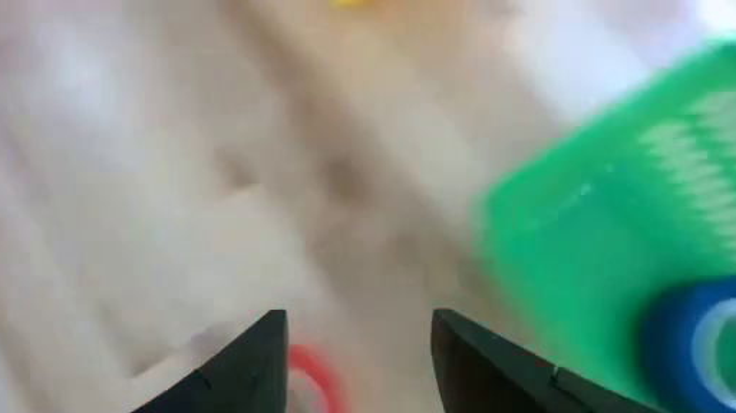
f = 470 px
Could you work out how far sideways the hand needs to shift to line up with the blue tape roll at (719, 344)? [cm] right by 15.4 centimetres
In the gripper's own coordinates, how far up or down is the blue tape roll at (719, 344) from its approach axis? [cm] down by 4.6 centimetres
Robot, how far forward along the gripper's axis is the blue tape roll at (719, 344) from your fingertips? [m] 0.073 metres
